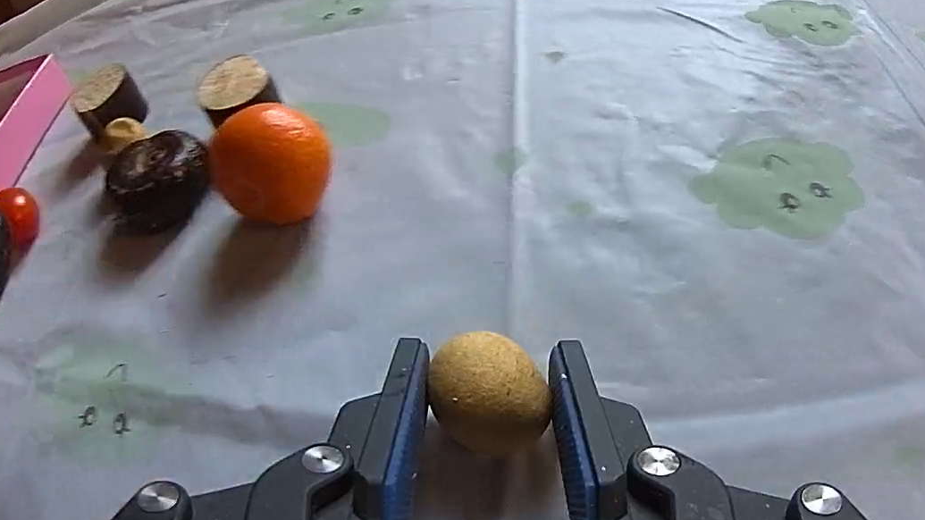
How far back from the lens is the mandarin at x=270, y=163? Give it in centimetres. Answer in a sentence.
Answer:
Relative to the camera, the mandarin at x=270, y=163 sits at a depth of 15.5 cm.
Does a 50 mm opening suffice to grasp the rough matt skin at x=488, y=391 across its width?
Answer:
Yes
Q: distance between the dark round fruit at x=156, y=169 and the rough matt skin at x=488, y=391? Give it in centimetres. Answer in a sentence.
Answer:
Measured in 3D, the distance from the dark round fruit at x=156, y=169 to the rough matt skin at x=488, y=391 is 14.6 cm.
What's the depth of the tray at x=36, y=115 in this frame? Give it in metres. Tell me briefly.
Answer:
The depth of the tray at x=36, y=115 is 0.231 m.
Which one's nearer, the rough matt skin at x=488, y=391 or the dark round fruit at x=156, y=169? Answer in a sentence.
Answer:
Of the two, the rough matt skin at x=488, y=391 and the dark round fruit at x=156, y=169, the one nearest the camera is the rough matt skin.
